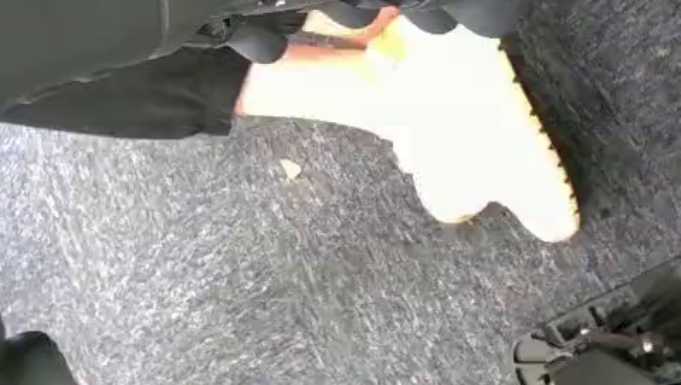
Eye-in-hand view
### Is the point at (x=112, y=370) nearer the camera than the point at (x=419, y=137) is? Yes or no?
No.

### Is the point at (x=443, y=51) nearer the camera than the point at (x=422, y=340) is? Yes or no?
Yes.

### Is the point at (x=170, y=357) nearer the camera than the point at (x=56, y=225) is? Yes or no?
Yes.

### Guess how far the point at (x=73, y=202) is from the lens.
About 114.6 centimetres.

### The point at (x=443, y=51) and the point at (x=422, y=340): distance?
About 36.9 centimetres.

